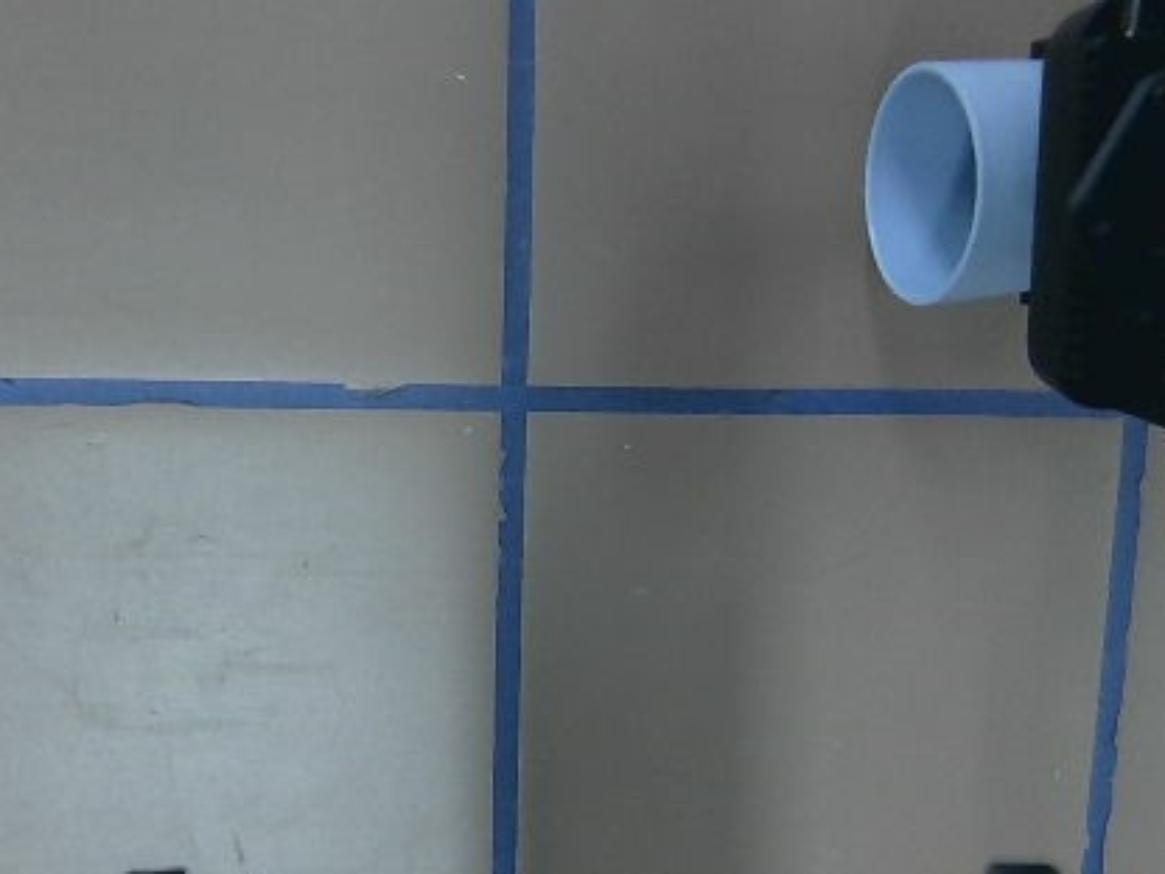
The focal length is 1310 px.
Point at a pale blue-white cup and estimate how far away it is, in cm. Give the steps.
Position in the image: (956, 130)
Edge pixels: (953, 63), (953, 301)
Size in the image = 301 - 63 = 238 px
True size ≈ 7.1 cm
Depth = focal length · true size / size in the image = 1310 · 7.1 / 238 = 39.1 cm
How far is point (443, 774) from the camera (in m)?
0.516
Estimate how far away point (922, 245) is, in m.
0.429
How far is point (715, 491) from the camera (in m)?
0.500
